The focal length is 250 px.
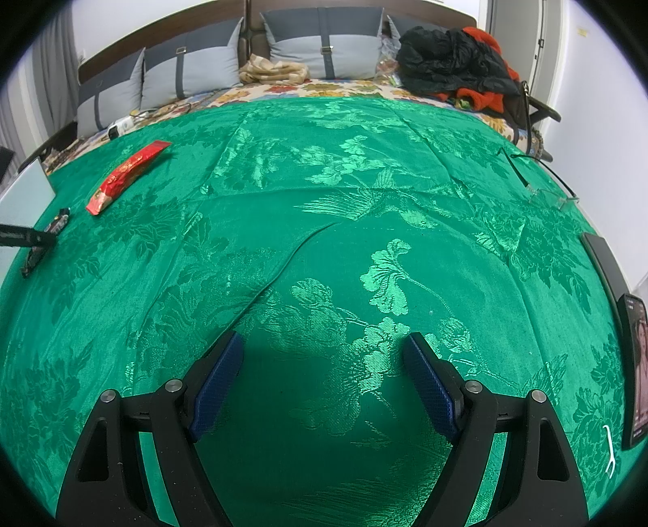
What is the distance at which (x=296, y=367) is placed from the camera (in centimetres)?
11.3

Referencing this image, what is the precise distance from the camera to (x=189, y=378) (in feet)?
0.242

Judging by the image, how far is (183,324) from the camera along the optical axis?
124mm

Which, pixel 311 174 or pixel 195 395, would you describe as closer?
pixel 195 395

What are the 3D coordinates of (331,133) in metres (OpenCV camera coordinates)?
(0.013, -0.166, 0.278)

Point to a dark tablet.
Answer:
(604,264)

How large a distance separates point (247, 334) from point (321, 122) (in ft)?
0.994

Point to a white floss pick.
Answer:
(612,458)

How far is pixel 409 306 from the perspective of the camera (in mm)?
132

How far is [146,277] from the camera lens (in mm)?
144

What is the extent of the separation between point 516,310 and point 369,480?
0.438ft

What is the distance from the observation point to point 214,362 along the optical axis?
85mm

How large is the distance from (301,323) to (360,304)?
33 mm

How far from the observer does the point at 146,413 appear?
0.057m

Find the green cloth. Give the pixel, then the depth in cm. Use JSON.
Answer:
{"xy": [344, 243], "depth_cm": 16.1}

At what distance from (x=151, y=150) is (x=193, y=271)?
8.53 inches

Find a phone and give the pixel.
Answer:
(638, 365)

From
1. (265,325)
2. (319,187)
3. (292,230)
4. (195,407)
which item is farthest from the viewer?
(319,187)

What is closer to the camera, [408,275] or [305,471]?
[305,471]

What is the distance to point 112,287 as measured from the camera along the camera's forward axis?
138mm

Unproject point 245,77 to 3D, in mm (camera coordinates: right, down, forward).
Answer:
(-348, -873, 863)
